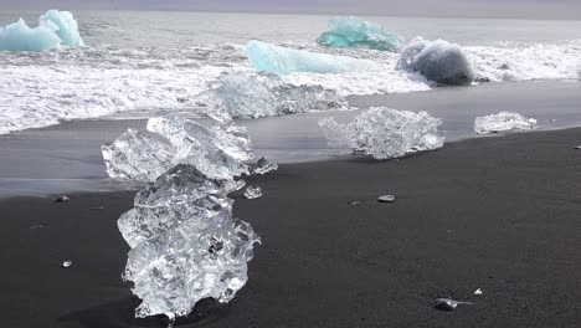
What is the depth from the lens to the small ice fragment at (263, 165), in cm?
494.5
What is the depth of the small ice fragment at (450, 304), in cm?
239.8
